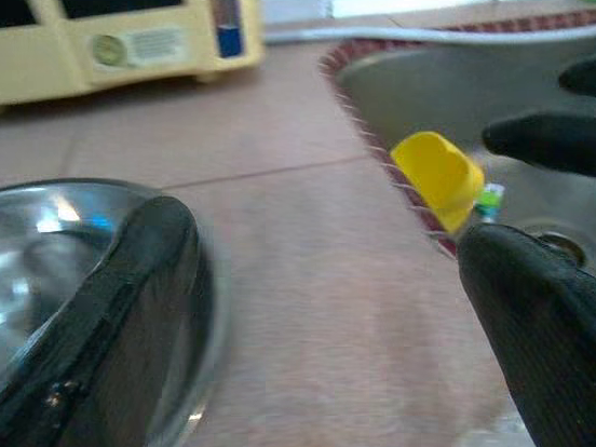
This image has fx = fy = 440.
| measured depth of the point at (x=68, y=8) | 25.4 centimetres |
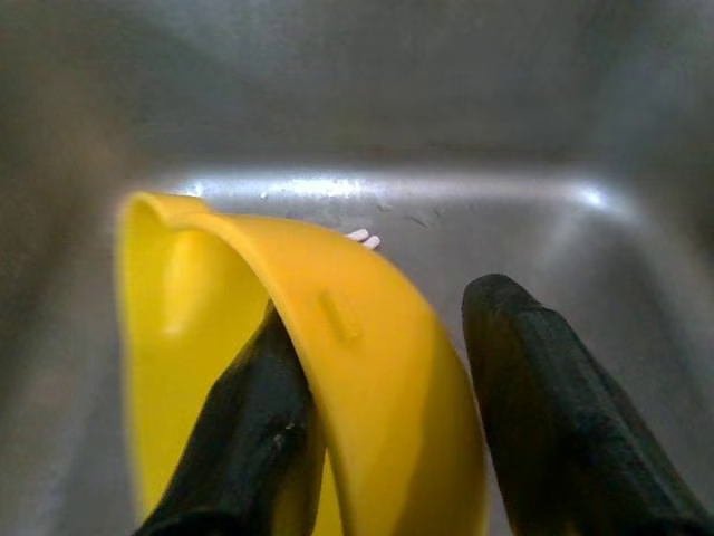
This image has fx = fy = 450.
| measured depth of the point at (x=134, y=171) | 26.0 centimetres |
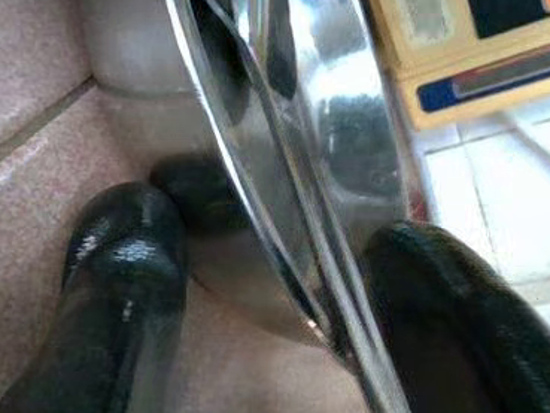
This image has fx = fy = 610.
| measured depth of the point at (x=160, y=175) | 10.8 centimetres |
